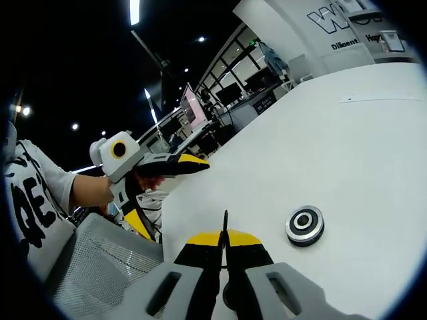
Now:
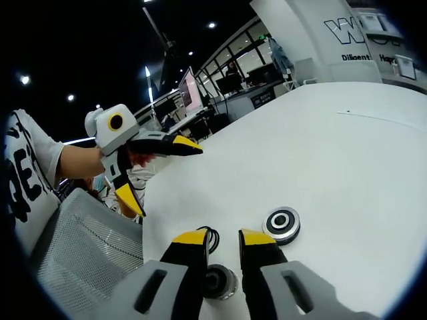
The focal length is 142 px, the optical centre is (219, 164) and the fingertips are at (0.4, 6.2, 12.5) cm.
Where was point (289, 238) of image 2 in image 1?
[314, 237]
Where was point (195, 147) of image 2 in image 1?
[201, 162]
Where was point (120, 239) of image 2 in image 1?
[142, 260]
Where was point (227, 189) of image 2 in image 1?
[242, 198]
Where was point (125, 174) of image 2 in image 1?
[133, 199]
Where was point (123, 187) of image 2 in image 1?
[130, 212]
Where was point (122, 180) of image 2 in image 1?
[130, 206]
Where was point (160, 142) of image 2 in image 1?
[166, 163]
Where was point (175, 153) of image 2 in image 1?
[183, 172]
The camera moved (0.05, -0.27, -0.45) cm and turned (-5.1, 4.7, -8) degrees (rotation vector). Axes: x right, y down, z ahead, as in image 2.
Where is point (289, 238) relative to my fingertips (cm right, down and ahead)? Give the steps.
In image 1: (314, 237)
Lens distortion: too large to triangulate
Estimated depth ≈ 11.6 cm
Right of the camera ≈ 7.0 cm
Down from the camera ≈ 7.5 cm
From the fingertips = (right, down, depth) - fingertips = (7.0, 7.5, 11.6) - (0.4, 6.2, 12.5) = (6.6, 1.3, -0.9) cm
Between the fingers? no
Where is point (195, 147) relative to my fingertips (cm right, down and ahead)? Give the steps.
In image 1: (201, 162)
Lens distortion: small
Corrected for the turn = (201, 162) rotated by (5.1, -4.7, 8) degrees = (190, 146)
Parallax in x = 190 - 195 = -5 px, too small to triangulate
Estimated depth ≈ 20.7 cm
Right of the camera = (x - centre x) · depth / focal length = (195 - 219) · 20.7 / 142 = -3.5 cm
Down from the camera = (y - centre y) · depth / focal length = (147 - 164) · 20.7 / 142 = -2.5 cm
From the fingertips = (right, down, depth) - fingertips = (-3.5, -2.5, 20.7) - (0.4, 6.2, 12.5) = (-3.9, -8.7, 8.2) cm
Between the fingers? no
